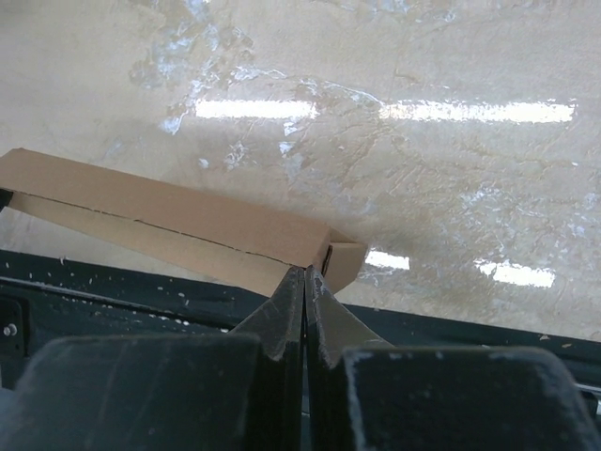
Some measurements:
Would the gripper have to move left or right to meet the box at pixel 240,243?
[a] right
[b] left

b

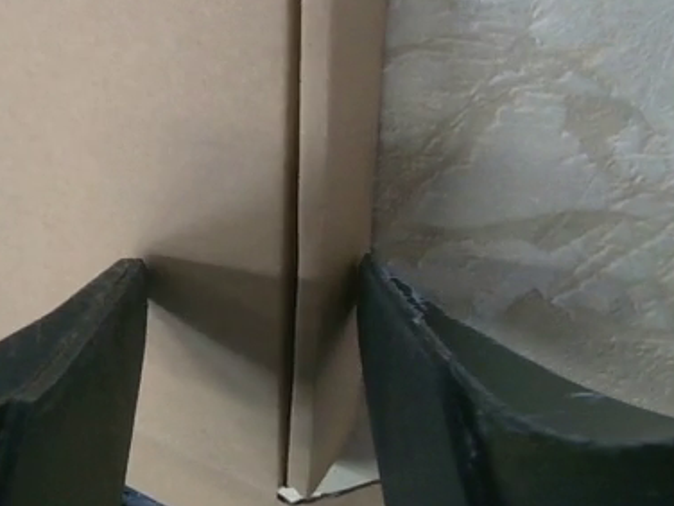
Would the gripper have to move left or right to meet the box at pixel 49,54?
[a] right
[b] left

b

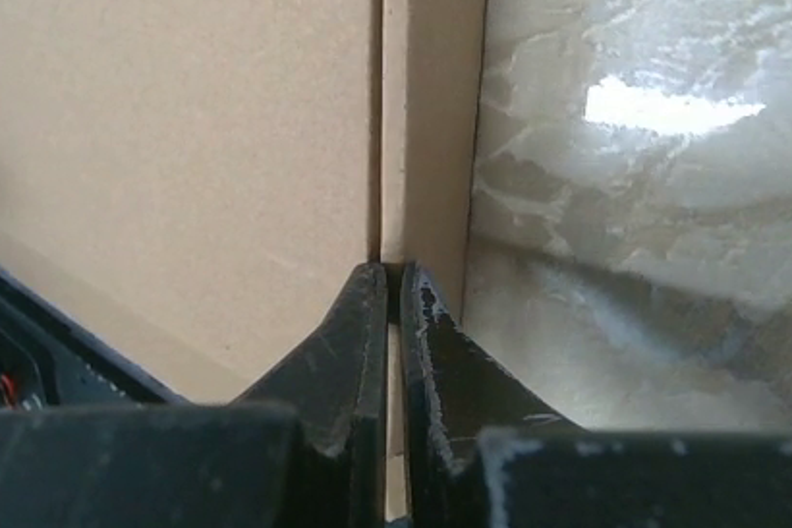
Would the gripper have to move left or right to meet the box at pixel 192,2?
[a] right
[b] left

b

